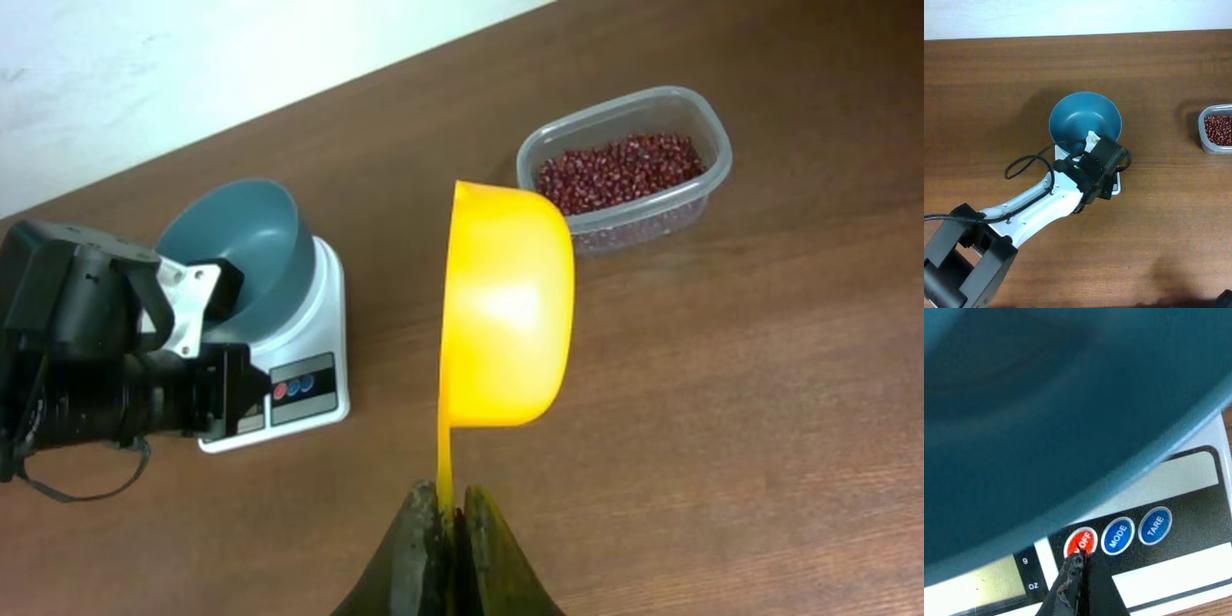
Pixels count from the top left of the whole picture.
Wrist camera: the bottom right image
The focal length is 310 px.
Question: Give an estimate of the distance between the bowl at column 975, row 411 and the point at column 1167, row 563. I need it in metres. Round it. Answer in JSON.
Answer: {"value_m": 0.09}

Question: Less than 0.21m from the camera: is that where the point at column 1214, row 536 is? Answer in JSON.
Answer: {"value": true}

Question: Can you tell how far the bowl at column 975, row 411 is from the camera (metres)? Round it. Answer in JSON.
Answer: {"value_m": 0.09}

Question: What's the 3D distance the point at column 948, row 445 to the point at column 963, row 604 (metres)? Round it. Answer in JSON.
Answer: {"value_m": 0.07}

